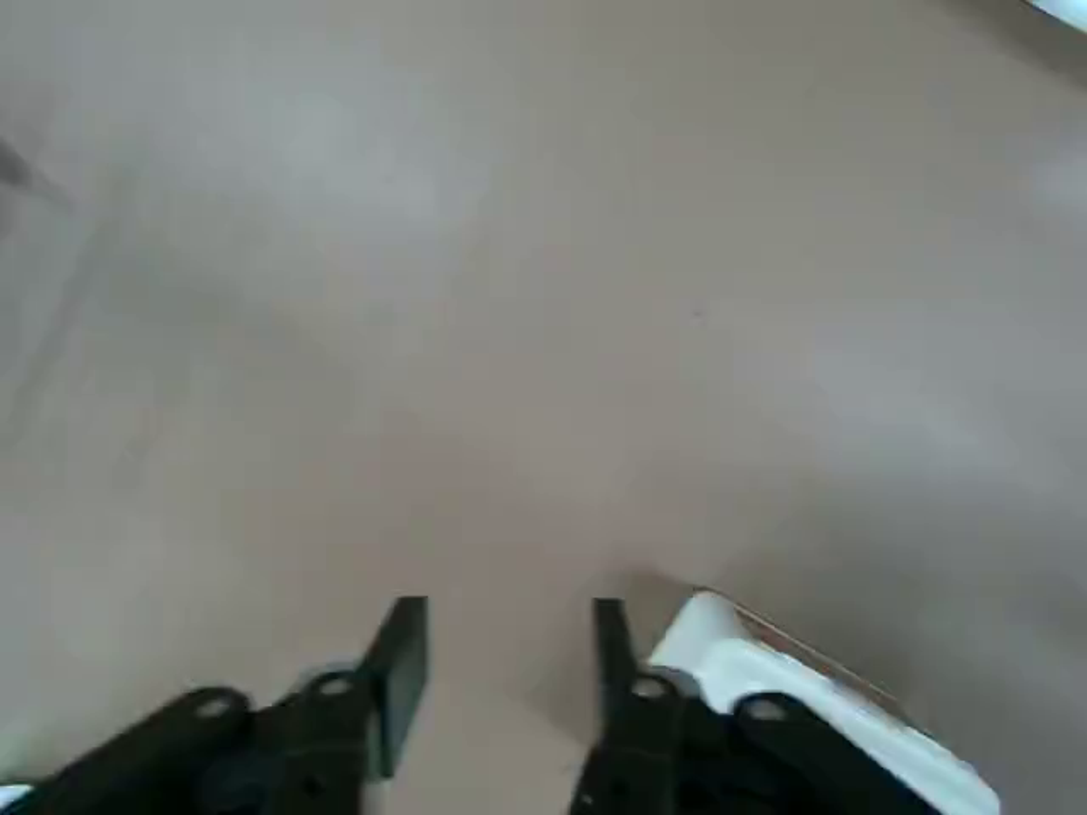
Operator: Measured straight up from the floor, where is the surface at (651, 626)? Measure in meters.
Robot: 0.000
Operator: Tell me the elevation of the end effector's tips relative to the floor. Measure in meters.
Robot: 0.373
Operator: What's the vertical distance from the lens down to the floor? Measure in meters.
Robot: 0.520
